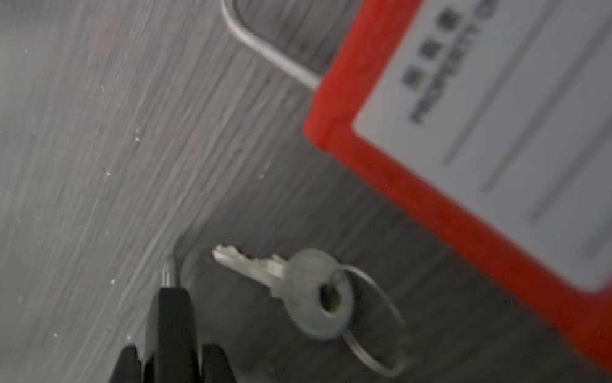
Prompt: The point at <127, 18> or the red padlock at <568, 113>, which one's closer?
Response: red padlock at <568, 113>

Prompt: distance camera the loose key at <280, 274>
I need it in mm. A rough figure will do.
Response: 100

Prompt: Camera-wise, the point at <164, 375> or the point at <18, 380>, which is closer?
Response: point at <164, 375>

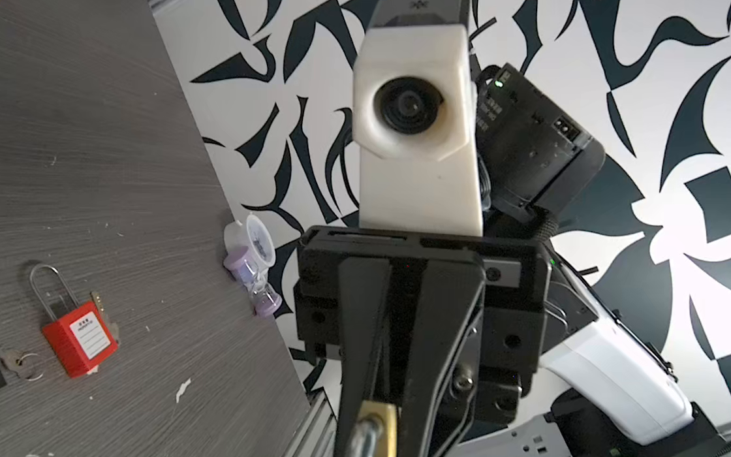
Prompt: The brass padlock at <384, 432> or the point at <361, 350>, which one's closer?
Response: brass padlock at <384, 432>

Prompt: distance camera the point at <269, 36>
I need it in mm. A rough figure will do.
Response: 773

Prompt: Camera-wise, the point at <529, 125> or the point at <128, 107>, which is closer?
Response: point at <529, 125>

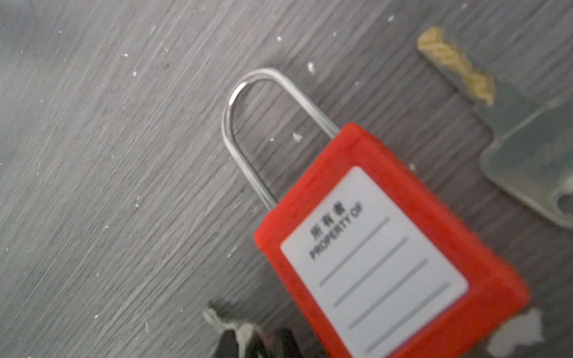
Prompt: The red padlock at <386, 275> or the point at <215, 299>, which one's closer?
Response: red padlock at <386, 275>

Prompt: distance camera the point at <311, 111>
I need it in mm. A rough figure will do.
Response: 102

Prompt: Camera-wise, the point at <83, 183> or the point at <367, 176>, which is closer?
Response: point at <367, 176>

